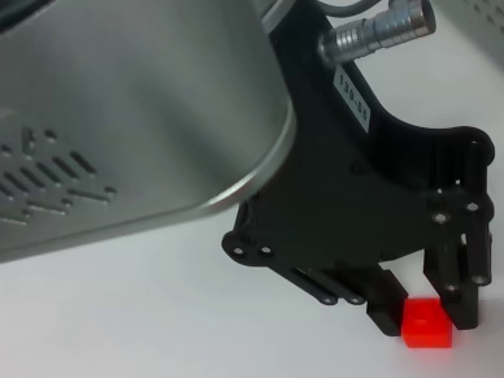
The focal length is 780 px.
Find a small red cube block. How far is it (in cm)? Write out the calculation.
Location: (426, 321)
Edge pixels: (427, 298), (427, 348)
Apparent size = 348 − 298 = 50 px
Real size ≈ 1.8 cm
Distance from the camera = focal length × real size ÷ apparent size = 780 × 1.8 ÷ 50 = 28.1 cm
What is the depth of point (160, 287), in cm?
35.6
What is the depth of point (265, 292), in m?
0.33
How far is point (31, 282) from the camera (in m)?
0.40
